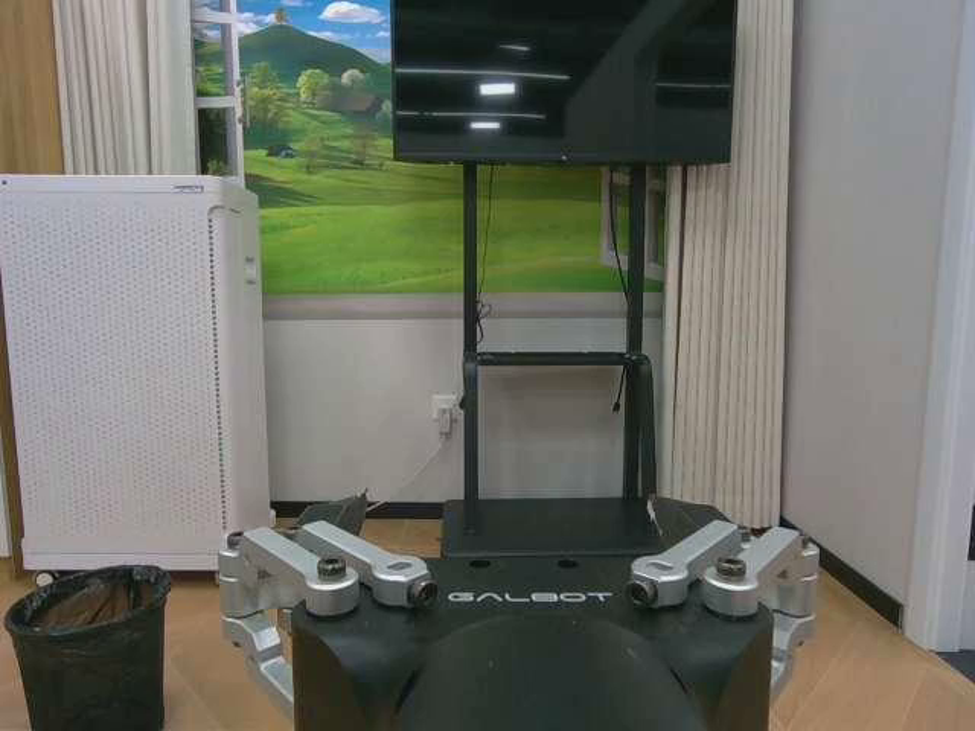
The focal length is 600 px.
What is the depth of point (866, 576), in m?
1.53
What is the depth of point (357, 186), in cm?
193.8
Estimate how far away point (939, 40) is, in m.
1.27
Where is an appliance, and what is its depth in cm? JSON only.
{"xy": [133, 273], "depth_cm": 146.2}
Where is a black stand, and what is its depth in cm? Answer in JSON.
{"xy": [479, 526], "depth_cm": 175.8}
